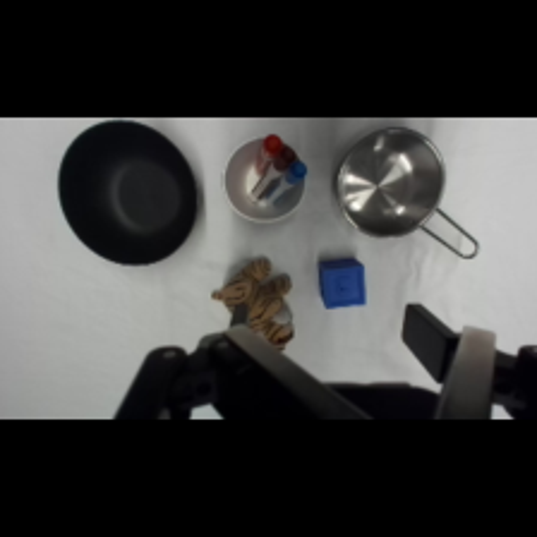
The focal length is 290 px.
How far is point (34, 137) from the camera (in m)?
0.420
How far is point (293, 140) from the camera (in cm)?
40.9
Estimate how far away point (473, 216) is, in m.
0.425
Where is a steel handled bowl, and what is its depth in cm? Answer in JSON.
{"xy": [391, 180], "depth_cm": 41.4}
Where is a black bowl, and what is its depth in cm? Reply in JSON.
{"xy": [128, 192], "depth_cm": 43.1}
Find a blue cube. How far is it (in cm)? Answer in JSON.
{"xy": [341, 281], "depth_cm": 39.8}
